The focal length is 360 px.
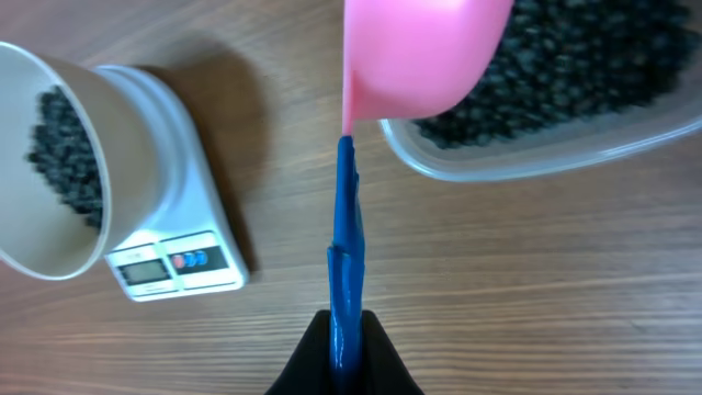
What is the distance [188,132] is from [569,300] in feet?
1.059

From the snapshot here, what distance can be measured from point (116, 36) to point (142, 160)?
0.474ft

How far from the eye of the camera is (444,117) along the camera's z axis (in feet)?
0.694

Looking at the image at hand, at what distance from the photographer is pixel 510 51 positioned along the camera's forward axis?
200 mm

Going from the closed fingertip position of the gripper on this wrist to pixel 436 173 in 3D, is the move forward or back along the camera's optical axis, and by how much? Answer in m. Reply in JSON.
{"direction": "forward", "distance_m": 0.089}

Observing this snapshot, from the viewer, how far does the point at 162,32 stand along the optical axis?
0.987 ft

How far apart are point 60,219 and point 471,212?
34.8 centimetres

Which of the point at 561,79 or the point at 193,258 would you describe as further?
the point at 193,258

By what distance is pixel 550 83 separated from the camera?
0.648ft

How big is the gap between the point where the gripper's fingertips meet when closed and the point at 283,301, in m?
0.254

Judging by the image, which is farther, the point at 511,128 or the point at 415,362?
the point at 415,362

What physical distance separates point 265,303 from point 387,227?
14.7 centimetres

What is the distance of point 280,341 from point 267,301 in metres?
0.045

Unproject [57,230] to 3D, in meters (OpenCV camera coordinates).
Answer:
(-0.251, 0.029, 0.305)

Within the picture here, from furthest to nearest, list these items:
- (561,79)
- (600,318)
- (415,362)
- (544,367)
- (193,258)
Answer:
1. (193,258)
2. (415,362)
3. (544,367)
4. (600,318)
5. (561,79)

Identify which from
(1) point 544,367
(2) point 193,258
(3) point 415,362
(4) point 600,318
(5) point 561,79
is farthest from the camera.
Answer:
(2) point 193,258

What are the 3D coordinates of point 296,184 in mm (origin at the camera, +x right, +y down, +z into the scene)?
(-42, -10, 298)

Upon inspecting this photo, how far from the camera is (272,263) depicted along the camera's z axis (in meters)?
0.326

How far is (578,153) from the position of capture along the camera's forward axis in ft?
0.542

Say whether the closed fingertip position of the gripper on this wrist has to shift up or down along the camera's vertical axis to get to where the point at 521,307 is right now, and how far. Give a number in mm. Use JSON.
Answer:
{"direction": "down", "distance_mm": 48}

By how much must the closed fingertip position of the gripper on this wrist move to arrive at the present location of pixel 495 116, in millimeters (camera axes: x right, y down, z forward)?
(87, -82, 114)

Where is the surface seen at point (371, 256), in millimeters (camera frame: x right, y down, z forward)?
(20, 49, 294)

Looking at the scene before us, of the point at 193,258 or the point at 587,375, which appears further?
the point at 193,258

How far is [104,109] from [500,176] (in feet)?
0.819

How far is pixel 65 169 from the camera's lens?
289mm

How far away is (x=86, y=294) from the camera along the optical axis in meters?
0.426

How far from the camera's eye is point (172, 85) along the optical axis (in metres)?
0.311
